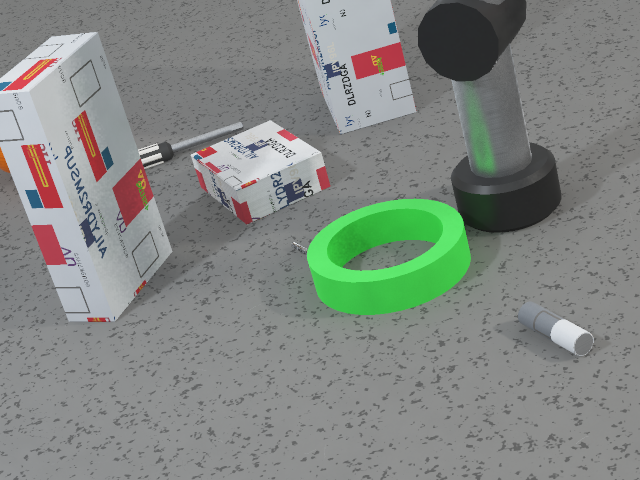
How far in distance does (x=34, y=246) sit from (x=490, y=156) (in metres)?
0.374

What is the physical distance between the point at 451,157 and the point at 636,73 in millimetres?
168

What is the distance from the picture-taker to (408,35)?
1261mm

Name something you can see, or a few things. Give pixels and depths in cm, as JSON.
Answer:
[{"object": "battery", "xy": [555, 328], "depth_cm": 77.6}]

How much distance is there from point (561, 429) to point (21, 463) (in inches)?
12.36

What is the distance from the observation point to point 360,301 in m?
0.858

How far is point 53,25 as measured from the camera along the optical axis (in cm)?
155.7

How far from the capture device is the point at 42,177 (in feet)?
2.905

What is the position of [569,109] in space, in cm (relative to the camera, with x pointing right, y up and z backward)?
(18.7, 9.8, -104.5)

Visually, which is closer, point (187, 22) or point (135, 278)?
point (135, 278)

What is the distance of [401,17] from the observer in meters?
1.306

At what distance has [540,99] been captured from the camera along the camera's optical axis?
1.073 meters

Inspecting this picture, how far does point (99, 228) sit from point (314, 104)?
1.023ft

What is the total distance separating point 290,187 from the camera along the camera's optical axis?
3.327 feet

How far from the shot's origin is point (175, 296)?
942 mm

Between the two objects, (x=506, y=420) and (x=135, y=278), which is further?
(x=135, y=278)

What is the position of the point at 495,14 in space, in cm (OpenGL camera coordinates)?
(10.6, 13.6, -84.2)

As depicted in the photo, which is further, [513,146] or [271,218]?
[271,218]
